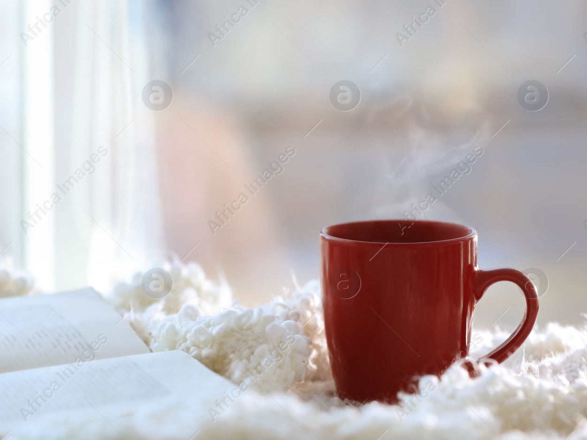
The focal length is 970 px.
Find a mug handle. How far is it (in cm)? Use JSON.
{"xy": [529, 308], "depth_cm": 51.5}
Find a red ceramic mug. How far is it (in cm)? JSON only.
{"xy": [405, 303], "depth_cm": 50.4}
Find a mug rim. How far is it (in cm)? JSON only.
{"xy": [396, 221], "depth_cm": 56.3}
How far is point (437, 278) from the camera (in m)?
0.503
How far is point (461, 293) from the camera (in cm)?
51.1
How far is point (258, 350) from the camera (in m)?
0.512
